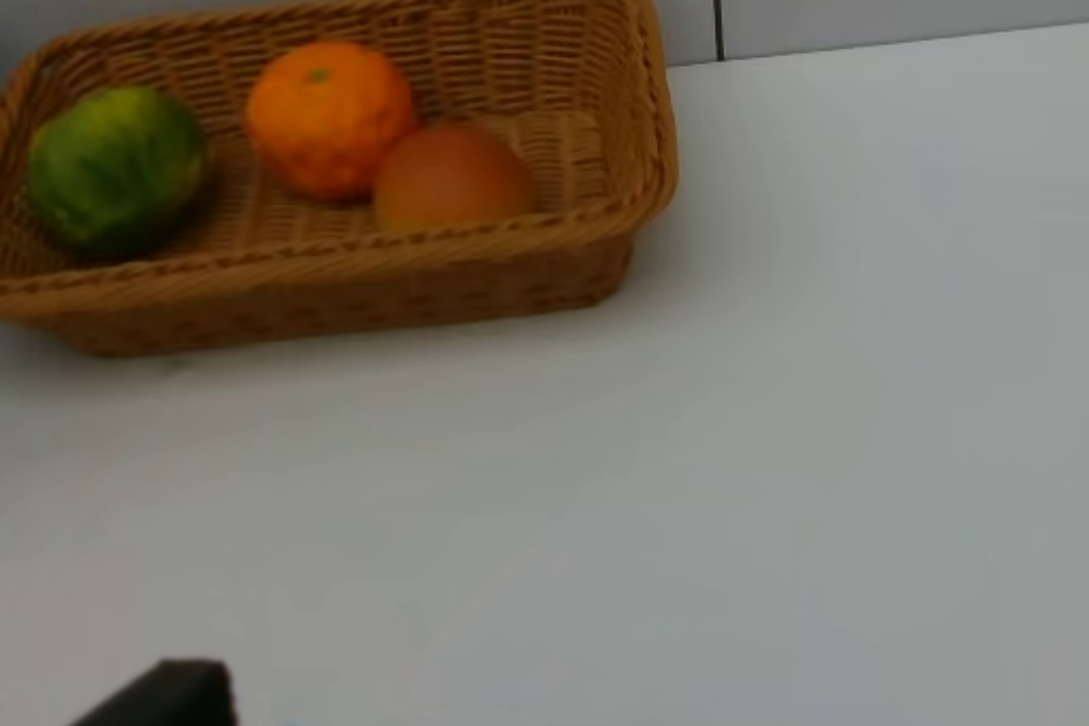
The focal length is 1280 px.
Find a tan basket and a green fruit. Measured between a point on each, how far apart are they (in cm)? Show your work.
Tan basket: pixel (641, 97), depth: about 54.9 cm
Green fruit: pixel (116, 167), depth: about 53.2 cm
Difference across the image: about 21.7 cm
Depth difference = 54.9 - 53.2 = 1.7 cm
Total distance = sqrt(difference across the image^2 + depth difference^2) = sqrt(21.7^2 + 1.7^2) = 21.8 cm
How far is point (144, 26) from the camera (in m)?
0.596
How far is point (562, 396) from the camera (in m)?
0.518
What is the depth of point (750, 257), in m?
0.566
